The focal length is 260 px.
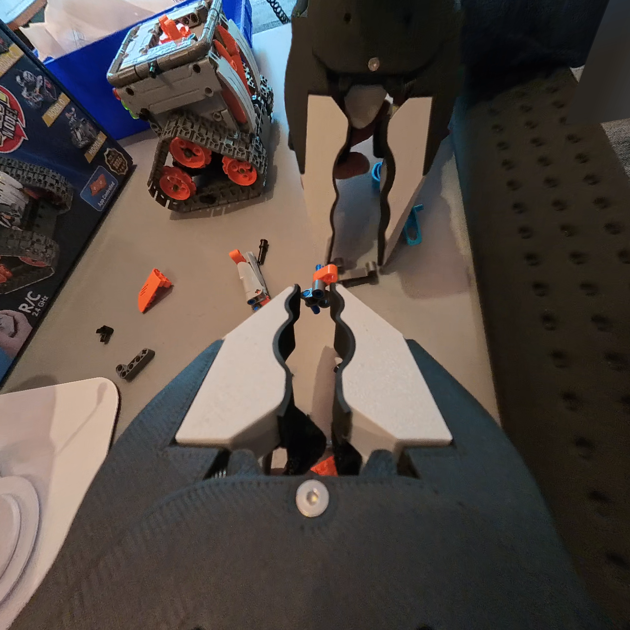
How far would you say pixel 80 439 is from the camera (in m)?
0.213

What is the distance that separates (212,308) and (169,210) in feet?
0.530

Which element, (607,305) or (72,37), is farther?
(72,37)

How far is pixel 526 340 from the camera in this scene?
0.497ft

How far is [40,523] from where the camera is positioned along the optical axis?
0.630 feet

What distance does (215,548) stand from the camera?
0.043 meters

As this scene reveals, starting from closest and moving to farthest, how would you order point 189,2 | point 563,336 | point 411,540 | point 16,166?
point 411,540 < point 563,336 < point 16,166 < point 189,2

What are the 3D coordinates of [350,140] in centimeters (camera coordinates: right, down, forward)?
(2.4, -11.9, 18.1)

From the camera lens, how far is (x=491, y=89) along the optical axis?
0.239 m

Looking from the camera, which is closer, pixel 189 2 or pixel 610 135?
pixel 610 135

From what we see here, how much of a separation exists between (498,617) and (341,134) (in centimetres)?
19.4

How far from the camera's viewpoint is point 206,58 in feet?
0.675

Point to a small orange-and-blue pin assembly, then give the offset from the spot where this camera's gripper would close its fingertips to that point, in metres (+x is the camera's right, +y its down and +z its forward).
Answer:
(322, 283), offset (0.004, -0.002, -0.007)

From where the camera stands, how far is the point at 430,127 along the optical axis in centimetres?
15.6

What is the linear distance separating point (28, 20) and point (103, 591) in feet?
8.339

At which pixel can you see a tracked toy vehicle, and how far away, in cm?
[201,112], 24.7 cm

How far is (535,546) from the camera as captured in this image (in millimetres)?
47

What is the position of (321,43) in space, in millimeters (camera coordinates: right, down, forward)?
(3, -143, 139)

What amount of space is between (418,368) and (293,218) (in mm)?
219
